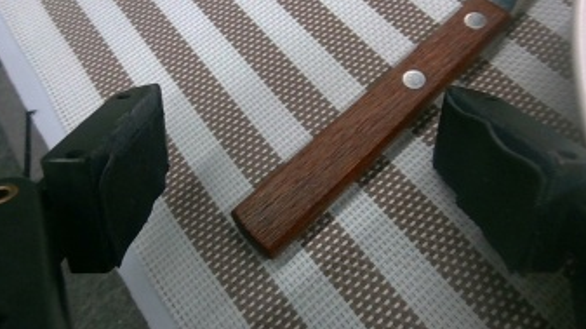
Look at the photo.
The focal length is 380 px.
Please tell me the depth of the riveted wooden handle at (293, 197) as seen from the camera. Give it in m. 0.095 m.
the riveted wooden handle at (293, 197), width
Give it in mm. 13 mm.
